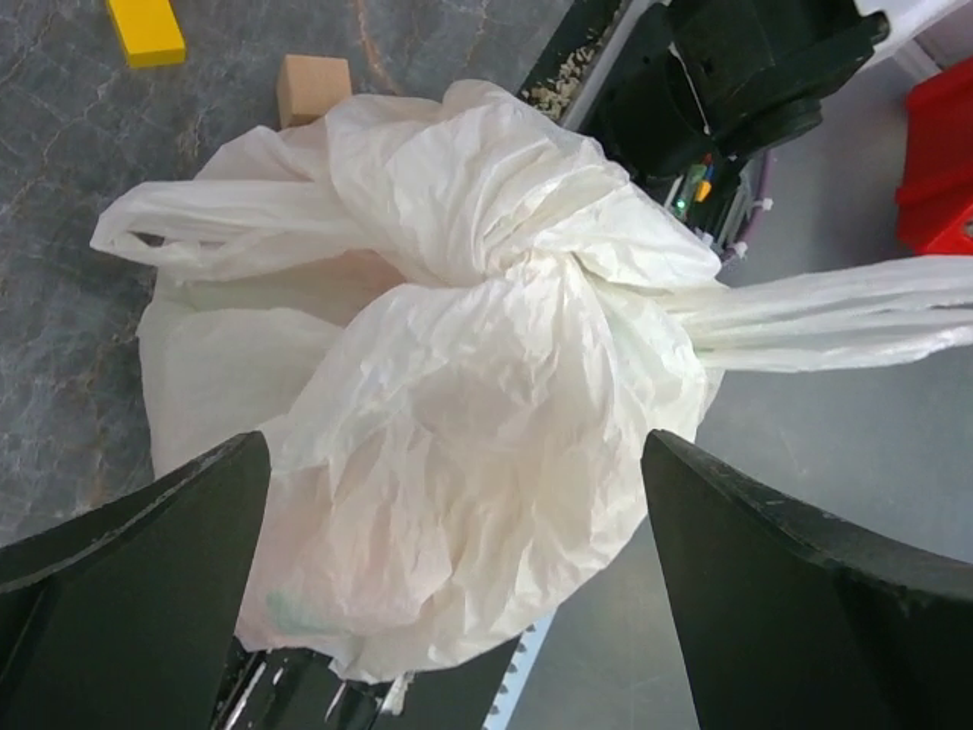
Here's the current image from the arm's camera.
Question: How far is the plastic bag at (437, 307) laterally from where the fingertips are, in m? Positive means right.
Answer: -0.005

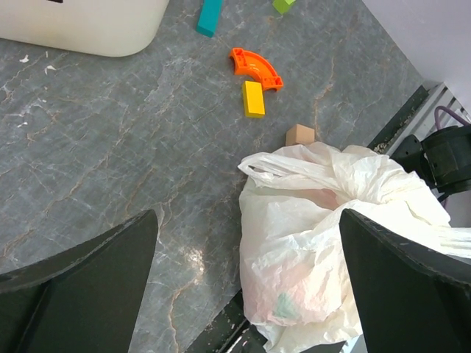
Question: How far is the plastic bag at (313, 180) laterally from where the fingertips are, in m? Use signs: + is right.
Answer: 0.066

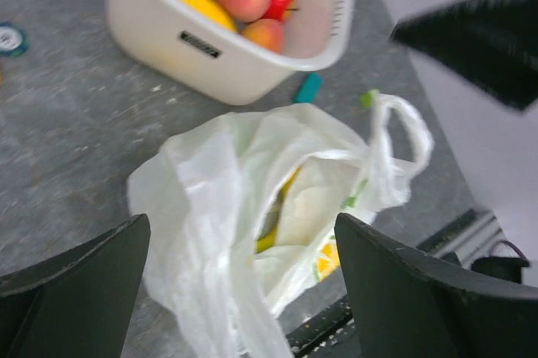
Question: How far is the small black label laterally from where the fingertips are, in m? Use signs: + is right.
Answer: -0.057

